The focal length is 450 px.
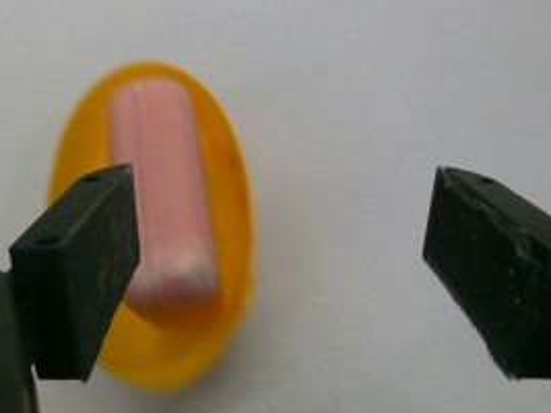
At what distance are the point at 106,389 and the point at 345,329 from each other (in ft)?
0.342

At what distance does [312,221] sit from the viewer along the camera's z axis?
21.9cm

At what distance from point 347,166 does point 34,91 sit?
17.7cm

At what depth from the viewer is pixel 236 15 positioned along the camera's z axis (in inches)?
10.94

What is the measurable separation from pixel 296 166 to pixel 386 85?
0.077 metres

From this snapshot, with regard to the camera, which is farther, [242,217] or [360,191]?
[360,191]

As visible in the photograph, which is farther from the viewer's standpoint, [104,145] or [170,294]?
[104,145]

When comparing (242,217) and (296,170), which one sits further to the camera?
(296,170)

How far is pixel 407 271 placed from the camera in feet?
0.692

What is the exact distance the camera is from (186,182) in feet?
0.472

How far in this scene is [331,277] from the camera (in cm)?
20.7

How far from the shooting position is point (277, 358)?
0.625ft

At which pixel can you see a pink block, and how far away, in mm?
(159,197), 140 mm

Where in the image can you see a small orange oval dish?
[228, 269]

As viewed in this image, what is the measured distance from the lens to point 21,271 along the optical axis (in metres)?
0.071

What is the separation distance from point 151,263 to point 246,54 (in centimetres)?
17.2

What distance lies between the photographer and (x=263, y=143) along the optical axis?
0.237m

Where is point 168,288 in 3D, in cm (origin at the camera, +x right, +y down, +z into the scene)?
(-3.1, 2.4, 12.9)

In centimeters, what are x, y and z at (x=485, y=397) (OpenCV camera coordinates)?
(8.7, 7.9, 18.9)
